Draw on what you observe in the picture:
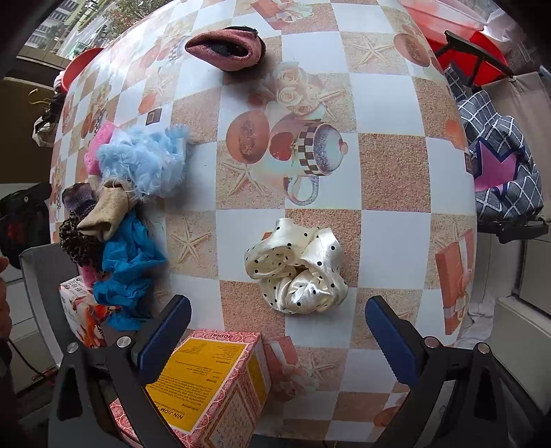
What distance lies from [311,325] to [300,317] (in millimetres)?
19

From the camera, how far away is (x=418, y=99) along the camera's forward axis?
191mm

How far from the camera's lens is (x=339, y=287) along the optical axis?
0.649 feet

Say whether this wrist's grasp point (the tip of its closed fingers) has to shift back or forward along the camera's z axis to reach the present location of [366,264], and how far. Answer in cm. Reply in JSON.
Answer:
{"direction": "forward", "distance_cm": 10.6}

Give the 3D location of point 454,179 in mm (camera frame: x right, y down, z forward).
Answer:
(224, -71, 194)

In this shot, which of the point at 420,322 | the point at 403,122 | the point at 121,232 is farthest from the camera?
the point at 121,232

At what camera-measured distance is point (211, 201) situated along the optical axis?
10.63 inches

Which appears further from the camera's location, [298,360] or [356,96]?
[298,360]

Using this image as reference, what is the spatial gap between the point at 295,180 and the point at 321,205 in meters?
0.04

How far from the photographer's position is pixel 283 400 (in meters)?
0.28

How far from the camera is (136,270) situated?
0.815 feet

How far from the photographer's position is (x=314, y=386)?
270 millimetres

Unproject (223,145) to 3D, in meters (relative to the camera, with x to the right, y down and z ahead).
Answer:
(-0.073, -0.120, 0.260)

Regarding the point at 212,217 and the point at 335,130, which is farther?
the point at 212,217

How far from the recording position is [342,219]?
0.24 meters

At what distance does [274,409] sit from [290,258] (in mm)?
302

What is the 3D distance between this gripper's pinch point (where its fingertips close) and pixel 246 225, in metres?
0.15

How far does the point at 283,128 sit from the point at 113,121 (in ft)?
1.24

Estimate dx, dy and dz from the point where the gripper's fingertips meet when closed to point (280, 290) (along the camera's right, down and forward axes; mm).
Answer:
(1, 24, 98)

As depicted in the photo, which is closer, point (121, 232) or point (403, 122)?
point (403, 122)

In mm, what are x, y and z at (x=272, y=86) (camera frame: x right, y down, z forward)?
(-8, -202, 237)

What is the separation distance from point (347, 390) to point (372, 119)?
392 millimetres

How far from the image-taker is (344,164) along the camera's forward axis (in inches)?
9.05

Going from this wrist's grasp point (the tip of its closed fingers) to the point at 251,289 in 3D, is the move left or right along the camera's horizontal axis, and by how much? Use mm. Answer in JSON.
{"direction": "left", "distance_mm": 36}

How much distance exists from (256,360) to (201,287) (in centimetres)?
12.9

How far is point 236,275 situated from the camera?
274mm

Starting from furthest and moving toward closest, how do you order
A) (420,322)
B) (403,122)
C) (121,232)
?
1. (121,232)
2. (420,322)
3. (403,122)
